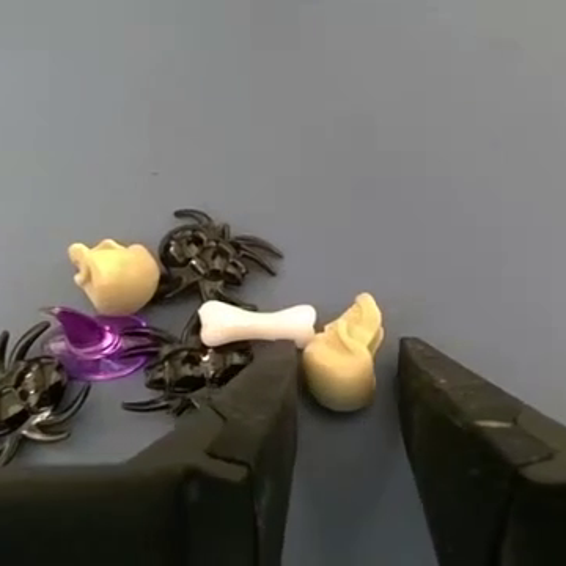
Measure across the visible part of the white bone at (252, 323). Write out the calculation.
Actual size ≈ 2.4 cm
Opposite edges: (202, 323), (315, 323)
Size in the image = 315 − 202 = 113 px
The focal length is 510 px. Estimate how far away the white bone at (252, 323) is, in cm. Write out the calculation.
Distance = focal length × actual size ÷ size in the image = 510 × 2.4 ÷ 113 = 10.8 cm
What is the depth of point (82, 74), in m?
0.148
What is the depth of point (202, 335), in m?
0.107
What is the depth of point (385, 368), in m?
0.110
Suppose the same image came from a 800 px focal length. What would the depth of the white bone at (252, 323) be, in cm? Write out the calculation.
Distance = focal length × actual size ÷ size in the image = 800 × 2.4 ÷ 113 = 17.0 cm
